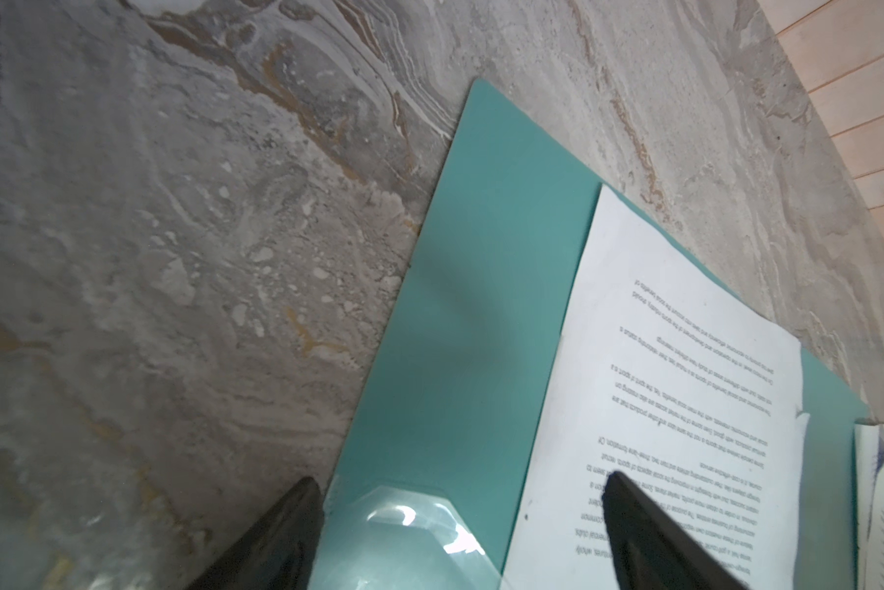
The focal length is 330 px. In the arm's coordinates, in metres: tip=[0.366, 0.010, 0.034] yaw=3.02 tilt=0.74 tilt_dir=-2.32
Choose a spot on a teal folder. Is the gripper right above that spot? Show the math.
Teal folder: pixel (443, 428)
Spot straight below the gripper: (426, 469)
Offset right in the picture ~ 0.007 m
Offset up in the picture ~ 0.012 m
Picture right, in the arm's axes = (cos(yaw), sin(yaw)) = (cos(3.02), sin(3.02)) = (-0.993, 0.121)
Picture up, in the arm's axes = (-sin(yaw), cos(yaw)) = (-0.121, -0.993)
Move = offset right * picture right + offset up * picture up = 0.007 * (-0.993, 0.121) + 0.012 * (-0.121, -0.993) = (-0.008, -0.011) m
New position = tip + move = (0.366, 0.010) + (-0.008, -0.011) = (0.358, -0.001) m
Length of the move = sqrt((-0.008)**2 + (-0.011)**2) = 0.014 m
Lined up (within 0.02 m)? 0.014 < 0.02, so yes
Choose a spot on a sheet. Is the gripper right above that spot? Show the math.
Sheet: pixel (673, 402)
Spot straight below the gripper: (426, 469)
Offset right in the picture ~ 0.146 m
Offset up in the picture ~ 0.009 m
Picture right, in the arm's axes = (cos(yaw), sin(yaw)) = (cos(3.02), sin(3.02)) = (-0.993, 0.121)
Picture up, in the arm's axes = (-sin(yaw), cos(yaw)) = (-0.121, -0.993)
Move = offset right * picture right + offset up * picture up = 0.146 * (-0.993, 0.121) + 0.009 * (-0.121, -0.993) = (-0.146, 0.009) m
New position = tip + move = (0.366, 0.010) + (-0.146, 0.009) = (0.220, 0.019) m
Length of the move = sqrt((-0.146)**2 + 0.009**2) = 0.146 m
Lined up (within 0.02 m)? 0.146 >= 0.02, so no
